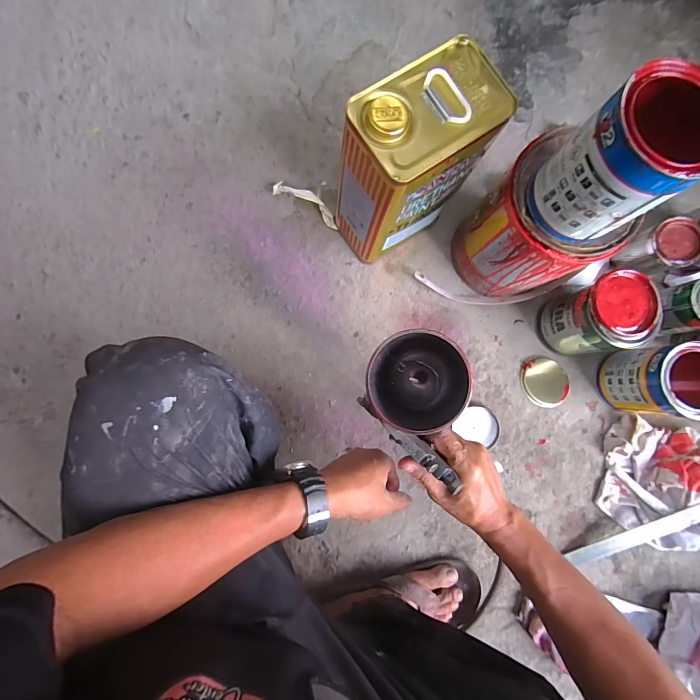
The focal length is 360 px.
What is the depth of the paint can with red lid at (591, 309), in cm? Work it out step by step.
Endpoints: (535, 323), (662, 303)
Actual size ≈ 19.8 cm
Size in the image = √((662 − 535)² + (323 − 303)²) = 129 px
Distance = focal length × actual size ÷ size in the image = 360 × 19.8 ÷ 129 = 55.3 cm
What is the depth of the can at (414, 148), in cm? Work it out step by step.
Endpoints: (335, 214), (515, 96)
Actual size ≈ 29.7 cm
Size in the image = √((515 − 335)² + (214 − 96)²) = 215 px
Distance = focal length × actual size ÷ size in the image = 360 × 29.7 ÷ 215 = 49.7 cm
